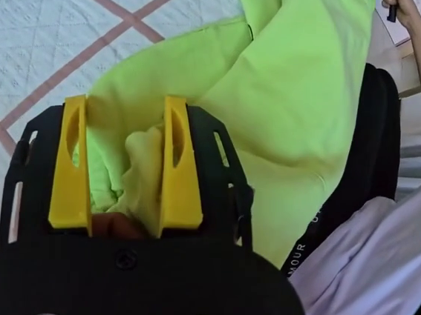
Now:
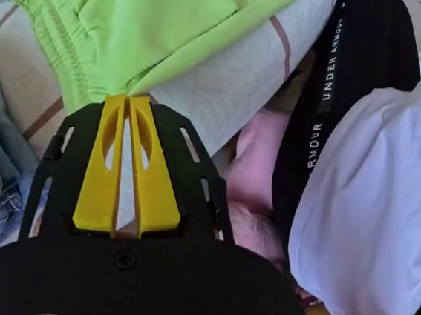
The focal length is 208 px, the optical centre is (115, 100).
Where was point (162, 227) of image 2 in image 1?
on the gripper
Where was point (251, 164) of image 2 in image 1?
hidden
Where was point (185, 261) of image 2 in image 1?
on the gripper
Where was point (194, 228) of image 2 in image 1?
on the gripper
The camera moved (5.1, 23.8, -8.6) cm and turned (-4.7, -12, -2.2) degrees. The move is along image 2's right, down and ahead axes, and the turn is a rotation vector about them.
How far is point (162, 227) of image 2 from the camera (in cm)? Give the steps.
Match in image 1: it moves with the camera, so can't triangulate
Depth ≈ 6.0 cm
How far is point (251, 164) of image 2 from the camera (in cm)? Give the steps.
Match in image 1: hidden, so can't triangulate
Depth ≈ 43.2 cm
